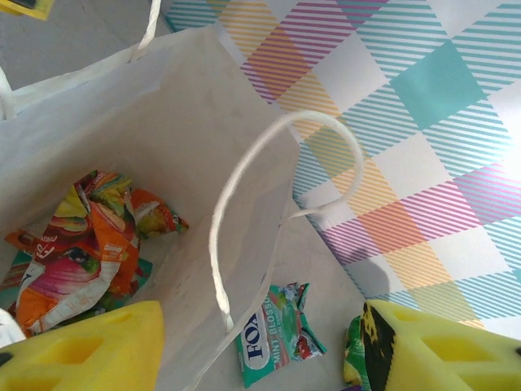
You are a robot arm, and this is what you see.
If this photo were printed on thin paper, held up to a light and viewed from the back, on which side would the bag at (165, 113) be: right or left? right
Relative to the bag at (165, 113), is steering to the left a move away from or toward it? toward
